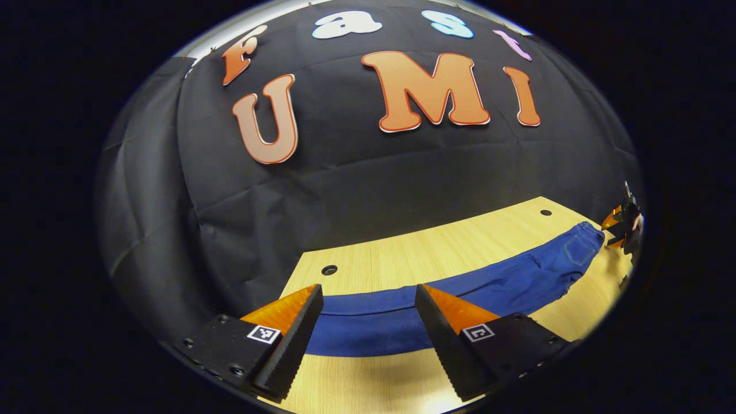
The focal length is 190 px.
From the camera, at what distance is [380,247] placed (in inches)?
24.67

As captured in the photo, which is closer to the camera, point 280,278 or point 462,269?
point 462,269

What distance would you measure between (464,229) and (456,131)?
37.7cm

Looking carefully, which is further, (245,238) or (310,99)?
(245,238)

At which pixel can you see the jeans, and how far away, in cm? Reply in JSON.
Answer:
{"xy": [494, 287], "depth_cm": 31.5}

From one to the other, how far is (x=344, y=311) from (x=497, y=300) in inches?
14.03

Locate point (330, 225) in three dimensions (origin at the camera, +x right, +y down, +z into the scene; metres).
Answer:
(-0.128, 0.059, 0.630)

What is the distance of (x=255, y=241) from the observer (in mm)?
624

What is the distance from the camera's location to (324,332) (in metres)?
0.318

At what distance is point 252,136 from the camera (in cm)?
48.3

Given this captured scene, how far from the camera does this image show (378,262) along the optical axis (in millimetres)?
561

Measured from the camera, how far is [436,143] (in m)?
0.500

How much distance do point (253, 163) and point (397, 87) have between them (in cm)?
53.1

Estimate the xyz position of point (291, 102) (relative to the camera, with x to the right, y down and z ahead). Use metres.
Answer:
(-0.226, -0.369, 0.430)

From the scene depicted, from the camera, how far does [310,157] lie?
0.524 m

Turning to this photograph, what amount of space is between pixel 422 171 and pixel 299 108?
0.441 meters

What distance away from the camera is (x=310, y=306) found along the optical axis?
11.1 centimetres

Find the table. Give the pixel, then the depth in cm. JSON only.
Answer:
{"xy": [402, 264], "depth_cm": 52.2}
